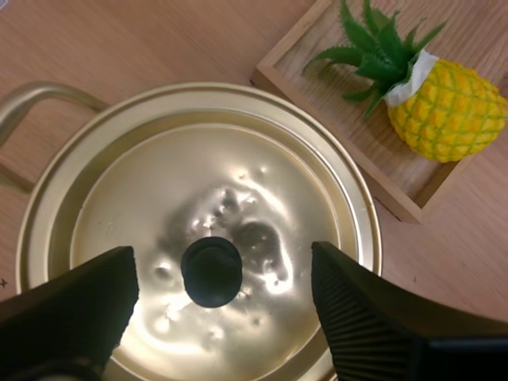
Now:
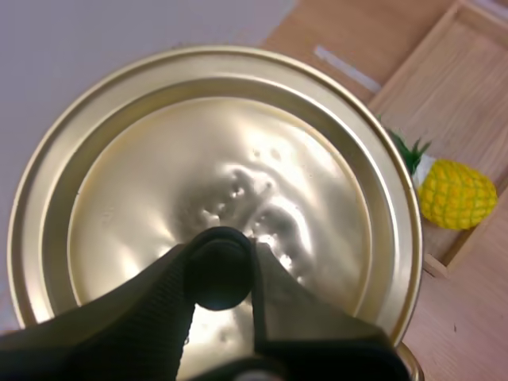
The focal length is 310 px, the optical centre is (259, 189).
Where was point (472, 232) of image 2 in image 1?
[454, 169]
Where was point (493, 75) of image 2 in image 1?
out of view
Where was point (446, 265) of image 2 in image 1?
[421, 207]
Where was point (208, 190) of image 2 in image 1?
moved
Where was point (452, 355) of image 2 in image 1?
hidden
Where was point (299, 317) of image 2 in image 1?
on the gripper
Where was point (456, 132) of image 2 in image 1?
[449, 34]
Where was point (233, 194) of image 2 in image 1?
moved
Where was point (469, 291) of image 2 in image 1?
[435, 237]
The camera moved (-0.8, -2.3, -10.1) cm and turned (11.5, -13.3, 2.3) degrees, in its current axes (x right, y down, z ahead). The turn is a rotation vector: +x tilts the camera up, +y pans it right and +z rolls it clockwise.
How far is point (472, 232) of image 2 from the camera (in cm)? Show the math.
Match in image 1: (454, 169)
Lens distortion: small
With the camera's turn undone = (454, 169) rotated by (-11.5, 13.3, -2.3) degrees = (576, 223)
Shift in x = 576 - 472 = 104 px
Pixels from centre = 576 - 259 = 317 px
Depth = (focal length × move right - pixels from centre × move ahead) / shift = (310 × (-0.8) - 317 × (-10.1)) / 104 = (-248 - (-3201.7)) / 104 = 2953.7 / 104 = 28.4 cm
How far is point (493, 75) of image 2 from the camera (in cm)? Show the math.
Match in image 1: out of view, so can't triangulate
Depth ≈ 33.1 cm
